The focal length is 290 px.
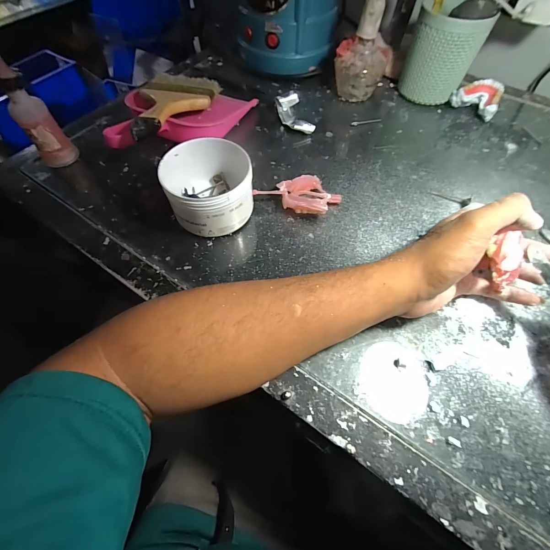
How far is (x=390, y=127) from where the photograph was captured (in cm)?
43.2

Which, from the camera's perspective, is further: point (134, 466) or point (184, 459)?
point (184, 459)

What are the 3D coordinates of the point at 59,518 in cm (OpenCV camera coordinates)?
(-9.7, 11.0, 13.1)

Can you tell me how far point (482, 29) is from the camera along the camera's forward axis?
37.2 cm

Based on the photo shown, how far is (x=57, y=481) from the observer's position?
0.447ft

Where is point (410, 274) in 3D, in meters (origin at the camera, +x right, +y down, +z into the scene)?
(0.103, -0.001, 0.221)

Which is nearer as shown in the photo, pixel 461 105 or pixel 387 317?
pixel 387 317

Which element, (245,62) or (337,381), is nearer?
(337,381)

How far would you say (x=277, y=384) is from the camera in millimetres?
248

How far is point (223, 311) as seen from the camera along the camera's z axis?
0.683 ft

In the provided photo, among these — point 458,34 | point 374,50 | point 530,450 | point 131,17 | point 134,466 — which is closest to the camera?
point 134,466

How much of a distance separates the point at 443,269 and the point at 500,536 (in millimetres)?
185

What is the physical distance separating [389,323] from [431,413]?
79mm

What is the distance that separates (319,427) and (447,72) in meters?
0.50

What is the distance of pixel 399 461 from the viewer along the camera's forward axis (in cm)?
22.1

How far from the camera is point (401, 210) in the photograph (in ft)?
1.14

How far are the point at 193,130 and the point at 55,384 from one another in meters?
0.35

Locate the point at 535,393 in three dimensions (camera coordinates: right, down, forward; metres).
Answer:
(0.217, 0.099, 0.242)

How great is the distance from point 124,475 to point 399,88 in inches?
23.34

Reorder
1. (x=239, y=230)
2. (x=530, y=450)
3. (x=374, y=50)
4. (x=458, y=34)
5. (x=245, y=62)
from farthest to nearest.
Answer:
(x=245, y=62)
(x=374, y=50)
(x=458, y=34)
(x=239, y=230)
(x=530, y=450)

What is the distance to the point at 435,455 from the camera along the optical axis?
220mm

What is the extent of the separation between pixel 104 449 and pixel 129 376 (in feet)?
0.14

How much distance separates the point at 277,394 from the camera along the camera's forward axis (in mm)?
244
